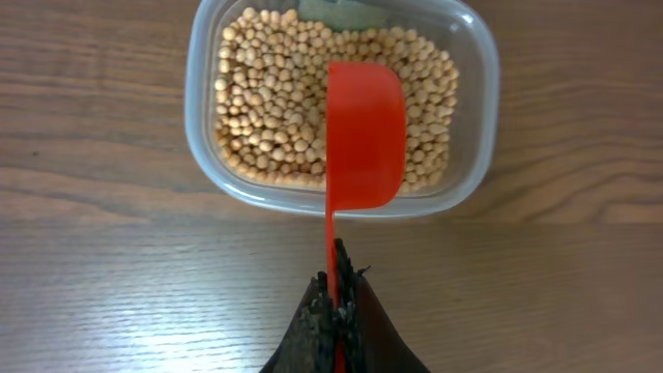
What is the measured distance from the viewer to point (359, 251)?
9.82 inches

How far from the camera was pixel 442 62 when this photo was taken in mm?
200

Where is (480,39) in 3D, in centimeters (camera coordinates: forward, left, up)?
(18.1, -8.2, 7.8)

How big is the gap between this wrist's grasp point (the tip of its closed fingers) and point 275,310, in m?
0.159

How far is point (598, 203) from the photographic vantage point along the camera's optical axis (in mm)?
294

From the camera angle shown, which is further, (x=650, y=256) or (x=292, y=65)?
(x=650, y=256)

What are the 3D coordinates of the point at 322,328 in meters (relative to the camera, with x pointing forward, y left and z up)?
(0.070, 0.001, -0.030)

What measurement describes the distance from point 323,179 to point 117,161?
135mm

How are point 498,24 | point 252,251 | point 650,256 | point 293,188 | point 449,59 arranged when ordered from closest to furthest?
point 293,188, point 449,59, point 252,251, point 498,24, point 650,256

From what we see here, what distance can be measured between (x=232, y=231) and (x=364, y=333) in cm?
18.1

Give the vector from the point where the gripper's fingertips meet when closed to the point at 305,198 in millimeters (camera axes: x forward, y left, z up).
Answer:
(70, 11, 28)

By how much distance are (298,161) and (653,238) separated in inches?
13.73

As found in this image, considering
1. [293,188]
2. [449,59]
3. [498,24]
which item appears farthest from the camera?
[498,24]

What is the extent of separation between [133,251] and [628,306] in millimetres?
420

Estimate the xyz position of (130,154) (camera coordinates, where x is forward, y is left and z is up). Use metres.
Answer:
(0.213, 0.126, 0.019)

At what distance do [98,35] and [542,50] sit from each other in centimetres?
32.4

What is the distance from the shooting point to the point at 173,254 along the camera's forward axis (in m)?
0.222

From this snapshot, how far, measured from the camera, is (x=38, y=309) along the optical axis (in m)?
0.208

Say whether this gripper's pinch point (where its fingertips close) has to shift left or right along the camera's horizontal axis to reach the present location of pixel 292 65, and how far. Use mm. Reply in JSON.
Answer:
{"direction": "left", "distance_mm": 20}

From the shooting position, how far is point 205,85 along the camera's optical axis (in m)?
0.155

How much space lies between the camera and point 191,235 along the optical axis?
224 mm

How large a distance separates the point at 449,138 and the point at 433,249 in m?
0.098

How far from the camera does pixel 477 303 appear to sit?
27.4cm

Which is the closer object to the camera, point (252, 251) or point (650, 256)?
point (252, 251)

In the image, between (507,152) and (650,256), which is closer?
(507,152)

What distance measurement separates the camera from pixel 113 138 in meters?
0.210

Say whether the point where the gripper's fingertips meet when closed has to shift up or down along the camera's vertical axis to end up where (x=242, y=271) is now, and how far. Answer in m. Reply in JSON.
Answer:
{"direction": "down", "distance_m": 0.026}
